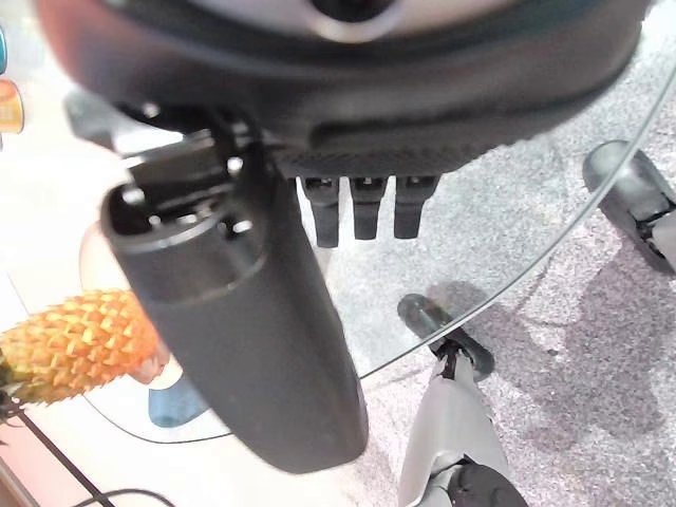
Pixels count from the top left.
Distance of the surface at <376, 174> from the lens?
~8.0 centimeters.
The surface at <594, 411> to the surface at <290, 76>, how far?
~67.0 centimeters.
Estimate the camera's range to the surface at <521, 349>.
~54.1 centimeters.
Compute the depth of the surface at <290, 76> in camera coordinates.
~4.8 centimeters.
